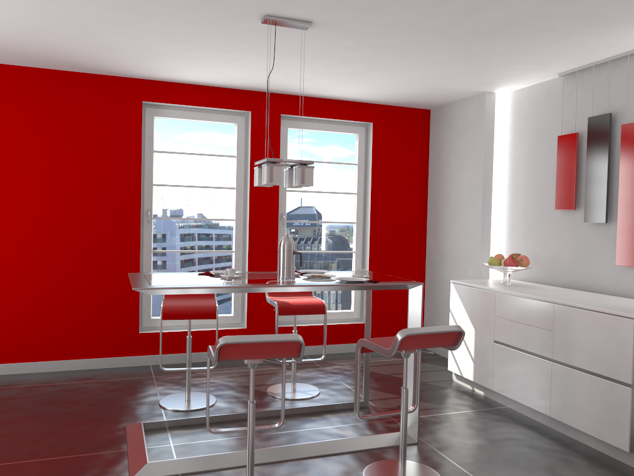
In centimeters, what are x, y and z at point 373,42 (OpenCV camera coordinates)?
(39, -135, 384)

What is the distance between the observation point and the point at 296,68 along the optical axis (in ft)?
14.8

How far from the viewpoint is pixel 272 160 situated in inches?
130

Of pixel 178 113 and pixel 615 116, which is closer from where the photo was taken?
pixel 615 116

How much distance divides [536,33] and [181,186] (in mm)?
3287

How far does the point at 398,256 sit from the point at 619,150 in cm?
249

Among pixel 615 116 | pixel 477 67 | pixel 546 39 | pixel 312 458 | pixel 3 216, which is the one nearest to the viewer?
pixel 312 458

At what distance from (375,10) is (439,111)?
2798 millimetres

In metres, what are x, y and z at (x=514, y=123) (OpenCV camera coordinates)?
(1.81, -1.05, 5.09)

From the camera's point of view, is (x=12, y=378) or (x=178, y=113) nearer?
(x=12, y=378)

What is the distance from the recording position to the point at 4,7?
3.34 metres

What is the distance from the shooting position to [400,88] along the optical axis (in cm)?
513

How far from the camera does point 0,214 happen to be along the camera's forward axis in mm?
4647

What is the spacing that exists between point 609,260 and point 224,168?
343 centimetres

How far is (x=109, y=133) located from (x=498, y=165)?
359cm

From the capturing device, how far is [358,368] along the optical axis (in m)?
3.01

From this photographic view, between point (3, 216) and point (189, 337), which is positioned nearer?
point (189, 337)

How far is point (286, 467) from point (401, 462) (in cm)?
63

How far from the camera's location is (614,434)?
10.7ft

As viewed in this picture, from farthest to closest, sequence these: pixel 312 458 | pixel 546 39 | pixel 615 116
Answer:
1. pixel 615 116
2. pixel 546 39
3. pixel 312 458

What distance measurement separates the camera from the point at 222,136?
5.39 meters

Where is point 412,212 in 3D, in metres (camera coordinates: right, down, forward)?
(1.03, -0.27, 6.01)

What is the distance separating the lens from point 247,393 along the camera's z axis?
4351 mm
